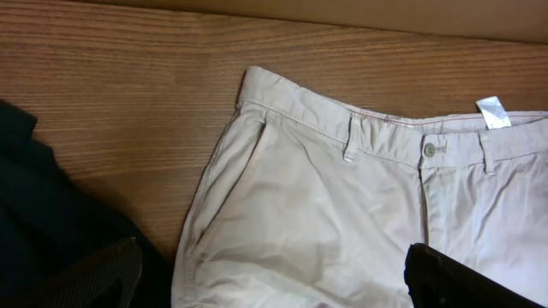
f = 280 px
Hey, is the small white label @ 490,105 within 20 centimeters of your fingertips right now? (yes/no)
No
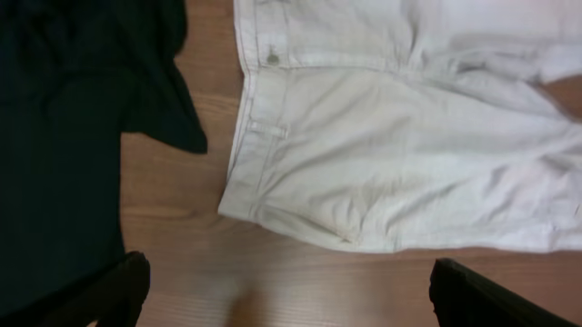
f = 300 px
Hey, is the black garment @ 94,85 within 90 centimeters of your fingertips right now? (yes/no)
Yes
